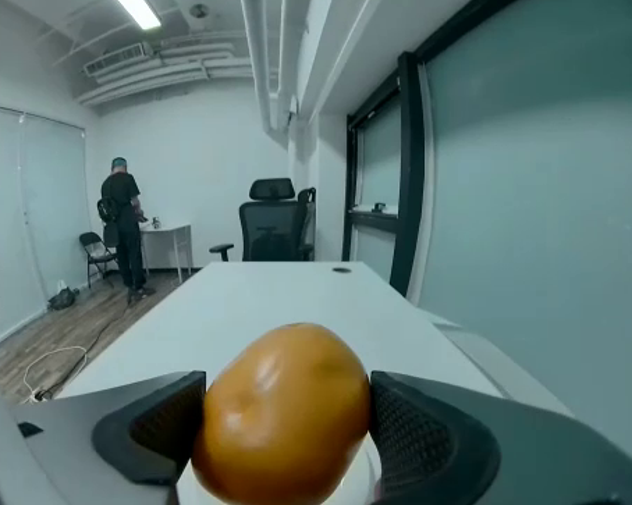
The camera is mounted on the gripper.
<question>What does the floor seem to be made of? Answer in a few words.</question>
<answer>Wood or wood-look planks</answer>
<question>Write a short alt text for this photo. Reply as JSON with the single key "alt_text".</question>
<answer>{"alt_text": "A gripper holds a round orange item over a white table in a white-walled room, with an office chair and a standing person in the background."}</answer>
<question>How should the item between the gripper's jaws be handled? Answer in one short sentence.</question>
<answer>Hold it with a gentle, even grip so it isn't squashed or bruised.</answer>
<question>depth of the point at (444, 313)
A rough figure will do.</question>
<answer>0.9 m.</answer>
